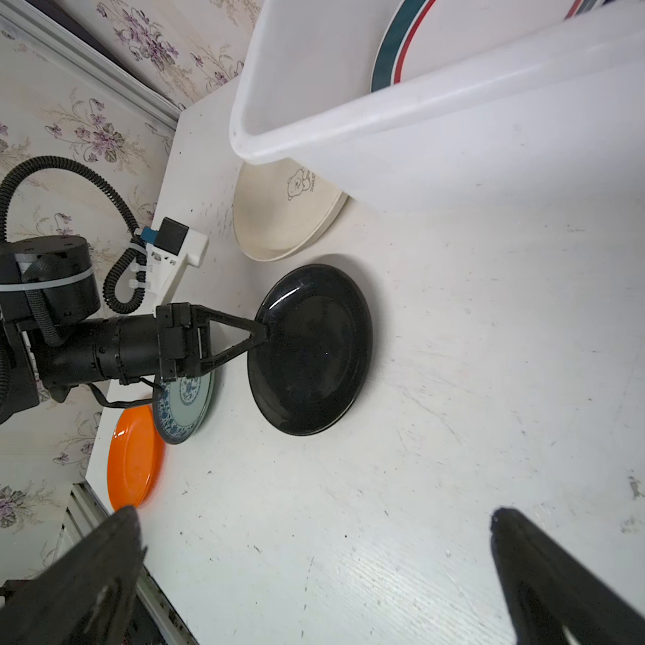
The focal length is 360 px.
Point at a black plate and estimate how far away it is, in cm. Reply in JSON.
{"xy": [307, 368], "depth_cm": 35.2}
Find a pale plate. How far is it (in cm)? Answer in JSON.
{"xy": [289, 205], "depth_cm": 42.7}
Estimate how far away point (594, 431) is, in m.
0.199
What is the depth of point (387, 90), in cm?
15.6
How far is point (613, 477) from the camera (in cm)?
19.0
